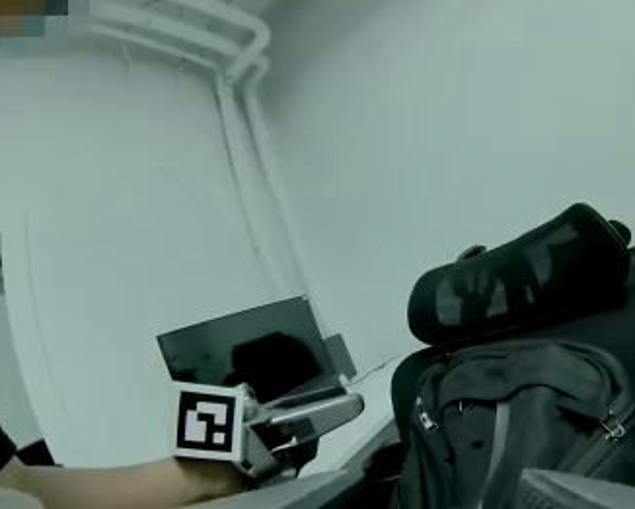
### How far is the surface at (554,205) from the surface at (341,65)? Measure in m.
1.526 metres

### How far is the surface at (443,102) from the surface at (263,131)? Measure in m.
1.223 metres

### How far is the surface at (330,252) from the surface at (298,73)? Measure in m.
1.289 metres

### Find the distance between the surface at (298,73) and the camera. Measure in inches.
81.0 inches

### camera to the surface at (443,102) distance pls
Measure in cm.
138.6 centimetres

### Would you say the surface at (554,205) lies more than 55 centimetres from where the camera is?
yes

